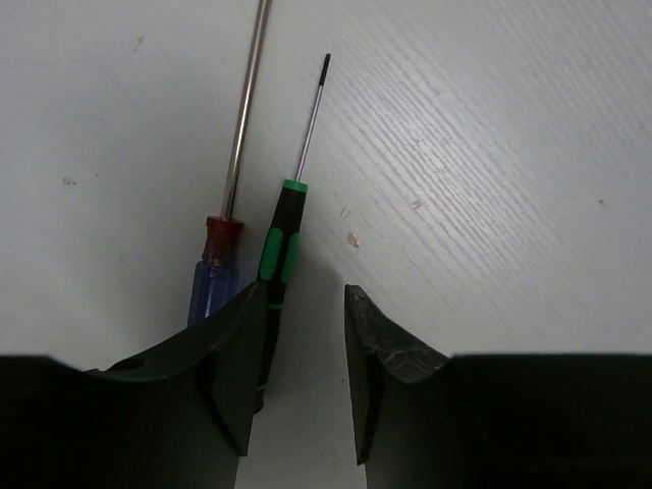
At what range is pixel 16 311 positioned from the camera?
175 mm

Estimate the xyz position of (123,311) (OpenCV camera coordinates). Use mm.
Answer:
(-85, 27, 173)

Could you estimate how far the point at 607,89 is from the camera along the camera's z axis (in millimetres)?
153

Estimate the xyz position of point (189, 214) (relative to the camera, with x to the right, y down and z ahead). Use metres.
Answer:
(-0.053, -0.014, 0.165)

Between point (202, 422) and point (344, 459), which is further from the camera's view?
point (344, 459)

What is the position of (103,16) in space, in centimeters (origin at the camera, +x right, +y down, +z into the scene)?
(-8.4, -9.0, 15.4)

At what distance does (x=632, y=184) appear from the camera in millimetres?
159

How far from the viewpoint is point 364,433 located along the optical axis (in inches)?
3.44

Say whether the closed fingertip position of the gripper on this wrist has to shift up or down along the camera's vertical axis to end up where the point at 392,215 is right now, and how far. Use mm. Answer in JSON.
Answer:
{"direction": "up", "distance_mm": 30}

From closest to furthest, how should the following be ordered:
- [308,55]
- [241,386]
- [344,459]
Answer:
[241,386], [308,55], [344,459]

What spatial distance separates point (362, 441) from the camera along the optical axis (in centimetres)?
9.3

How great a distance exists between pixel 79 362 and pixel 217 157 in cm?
11.1

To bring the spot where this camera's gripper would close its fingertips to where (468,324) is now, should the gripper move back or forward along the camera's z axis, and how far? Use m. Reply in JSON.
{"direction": "forward", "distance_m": 0.020}

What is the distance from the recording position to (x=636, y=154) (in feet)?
0.515

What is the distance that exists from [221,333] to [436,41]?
0.133m

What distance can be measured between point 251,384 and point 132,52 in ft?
0.439

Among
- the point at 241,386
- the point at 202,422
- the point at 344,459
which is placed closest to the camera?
the point at 202,422

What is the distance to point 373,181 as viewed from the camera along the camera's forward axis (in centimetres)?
16.1

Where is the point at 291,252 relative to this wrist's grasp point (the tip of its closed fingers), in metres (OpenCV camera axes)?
(-0.005, -0.015, 0.010)

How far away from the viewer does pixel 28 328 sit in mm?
176

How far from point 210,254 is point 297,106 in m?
0.068

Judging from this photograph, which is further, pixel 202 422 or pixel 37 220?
pixel 37 220

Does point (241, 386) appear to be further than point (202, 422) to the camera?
Yes

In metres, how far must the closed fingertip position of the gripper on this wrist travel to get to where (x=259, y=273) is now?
0.022

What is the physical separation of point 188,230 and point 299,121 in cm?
6.3

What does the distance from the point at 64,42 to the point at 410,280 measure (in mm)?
168

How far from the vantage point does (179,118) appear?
0.522 ft
